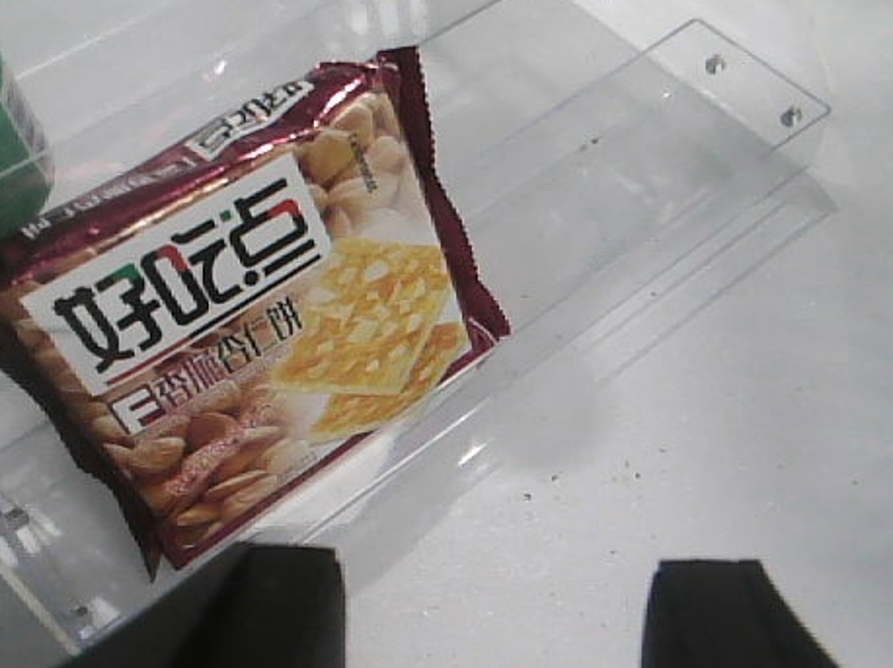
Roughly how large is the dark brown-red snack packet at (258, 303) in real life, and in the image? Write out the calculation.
Actual size ≈ 13.5 cm
Endpoints: (55, 423), (445, 194)
Size in the image = √((445 − 55)² + (423 − 194)²) = 452 px
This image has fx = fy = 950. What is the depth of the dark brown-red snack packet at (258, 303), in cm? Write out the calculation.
Depth = focal length × actual size ÷ size in the image = 950 × 13.5 ÷ 452 = 28.4 cm
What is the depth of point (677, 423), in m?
0.36
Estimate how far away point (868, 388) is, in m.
0.37
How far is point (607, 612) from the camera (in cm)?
32.4
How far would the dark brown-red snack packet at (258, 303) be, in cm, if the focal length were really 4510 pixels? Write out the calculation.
Depth = focal length × actual size ÷ size in the image = 4510 × 13.5 ÷ 452 = 134.7 cm
